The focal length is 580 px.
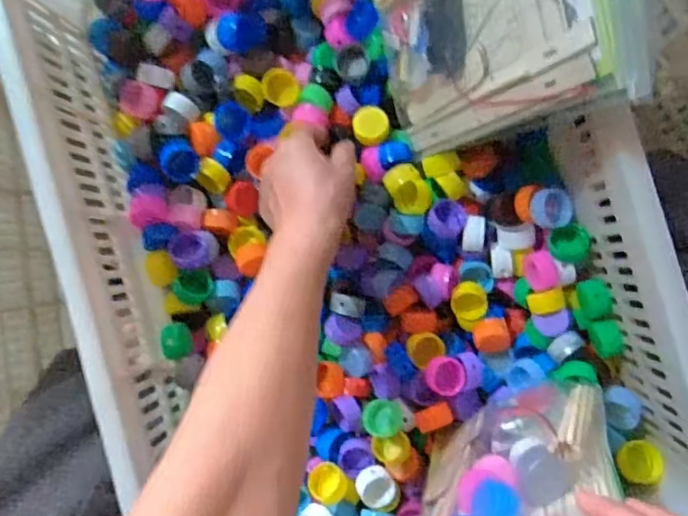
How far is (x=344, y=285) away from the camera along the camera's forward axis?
0.545m

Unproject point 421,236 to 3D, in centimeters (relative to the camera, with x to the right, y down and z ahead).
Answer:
(7.2, -2.0, 53.5)

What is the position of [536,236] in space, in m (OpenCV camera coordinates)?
(0.171, -0.019, 0.508)

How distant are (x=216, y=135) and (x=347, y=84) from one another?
0.131 meters

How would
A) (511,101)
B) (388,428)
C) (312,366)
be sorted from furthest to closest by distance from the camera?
(388,428)
(511,101)
(312,366)

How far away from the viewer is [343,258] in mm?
557

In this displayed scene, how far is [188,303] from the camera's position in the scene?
1.740 feet

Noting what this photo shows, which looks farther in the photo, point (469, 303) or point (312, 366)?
point (469, 303)

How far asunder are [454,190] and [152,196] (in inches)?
10.85

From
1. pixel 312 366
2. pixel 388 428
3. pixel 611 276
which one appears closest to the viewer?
pixel 312 366

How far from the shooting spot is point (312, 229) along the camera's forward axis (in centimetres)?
40.6

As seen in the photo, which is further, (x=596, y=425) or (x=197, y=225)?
(x=197, y=225)

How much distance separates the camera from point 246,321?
353mm

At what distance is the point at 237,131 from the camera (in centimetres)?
54.0

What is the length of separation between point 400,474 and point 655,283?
275 mm

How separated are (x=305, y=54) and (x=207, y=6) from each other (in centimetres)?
10.0

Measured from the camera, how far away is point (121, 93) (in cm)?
54.7

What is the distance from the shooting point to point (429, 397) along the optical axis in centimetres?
51.6

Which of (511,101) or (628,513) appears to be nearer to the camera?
(628,513)

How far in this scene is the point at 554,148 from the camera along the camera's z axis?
1.619ft

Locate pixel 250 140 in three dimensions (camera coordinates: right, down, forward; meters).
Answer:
(-0.087, -0.109, 0.541)

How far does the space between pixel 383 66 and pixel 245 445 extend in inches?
14.22

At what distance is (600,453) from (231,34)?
0.461 metres
